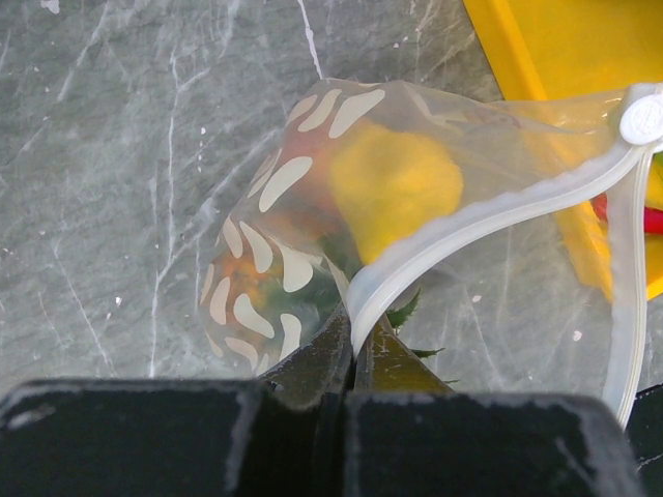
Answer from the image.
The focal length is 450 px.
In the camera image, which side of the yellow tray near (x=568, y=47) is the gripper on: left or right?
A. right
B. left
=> B
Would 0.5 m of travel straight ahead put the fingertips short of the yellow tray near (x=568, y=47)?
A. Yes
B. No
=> B
